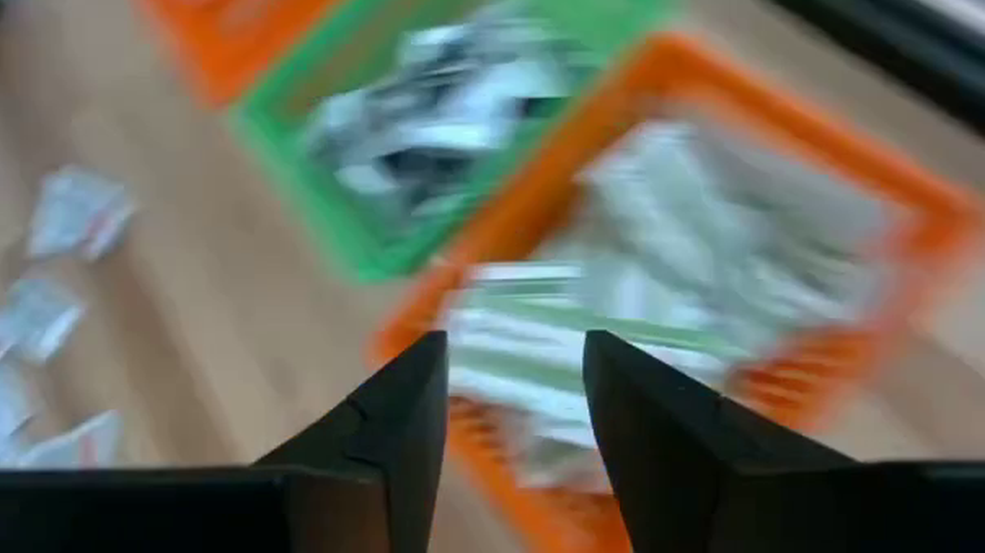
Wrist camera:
Input: how far is the orange basket at <791, 387> away from the gripper tips
Round it.
Output: 10 centimetres
Input: how far is the green basket at <599, 4> away from the gripper tips
Round it.
Output: 17 centimetres
